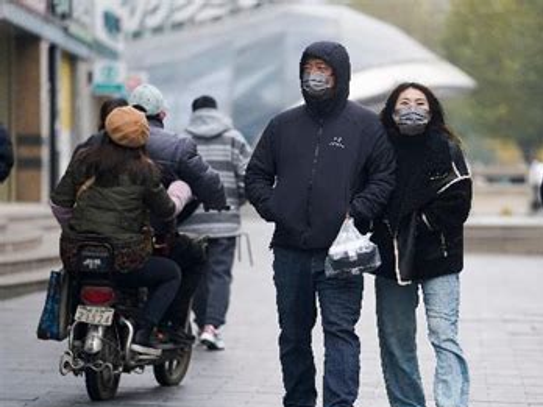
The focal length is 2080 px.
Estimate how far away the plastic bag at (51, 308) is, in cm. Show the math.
Opposite edges: (61, 268), (51, 340)
Physical span: about 38.6 cm
Span in pixels = sqrt((61 - 51)^2 + (340 - 268)^2) = 73 px
Distance = focal length * physical span / span in pixels = 2080 * 38.6 / 73 = 1099.8 cm
